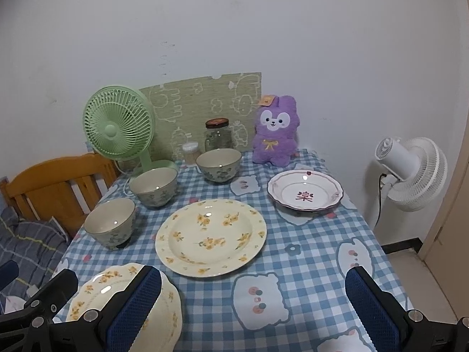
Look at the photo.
Across, is the purple plush bigger than 3 inches?
yes
What would you say the width of the red-rimmed white plate located at [299, 189] is?
Close to 6.9 inches.
What's the z-distance of the purple plush from the camera?
It's roughly 24.2 inches from the lens.
Depth of the white fan located at [416, 165] from the viewer?
Around 23.7 inches.
